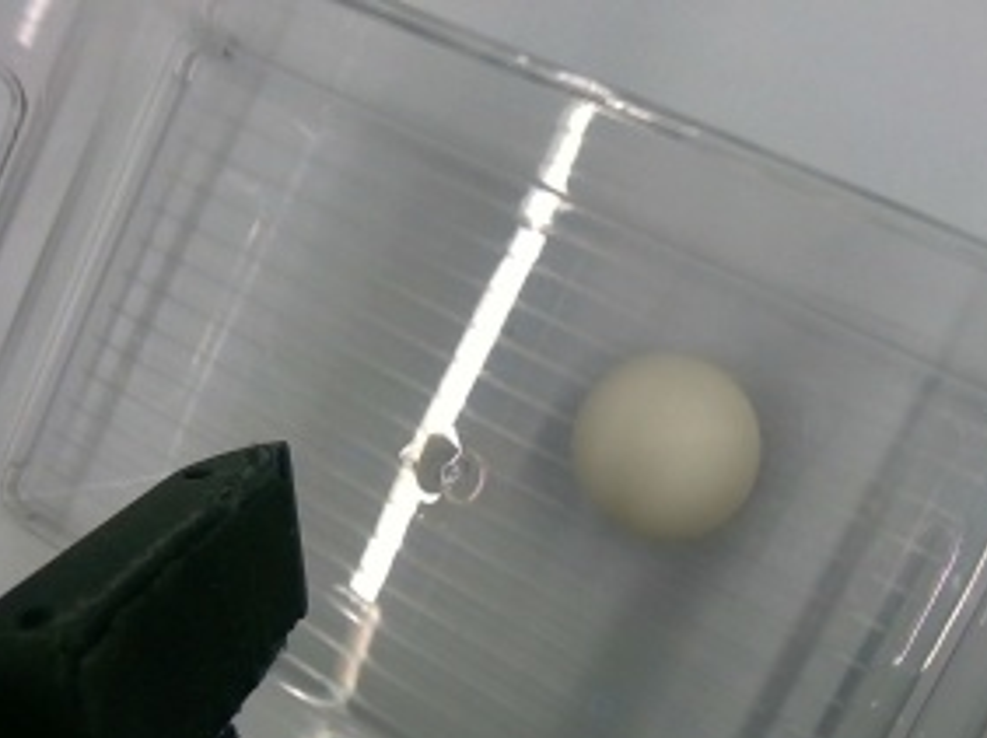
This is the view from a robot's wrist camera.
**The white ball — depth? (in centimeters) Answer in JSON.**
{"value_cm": 16.9}

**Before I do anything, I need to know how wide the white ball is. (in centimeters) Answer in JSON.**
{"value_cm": 4.2}

